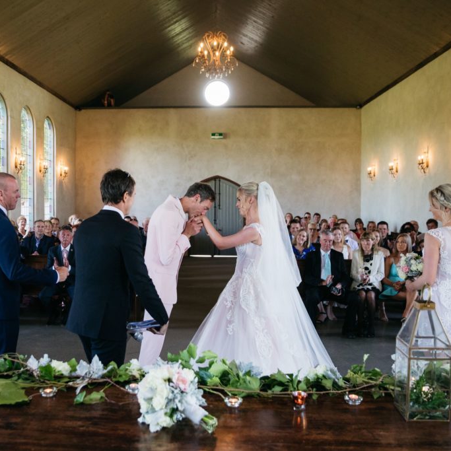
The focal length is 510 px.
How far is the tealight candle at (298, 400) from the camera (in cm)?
168.8
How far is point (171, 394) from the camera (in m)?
1.523
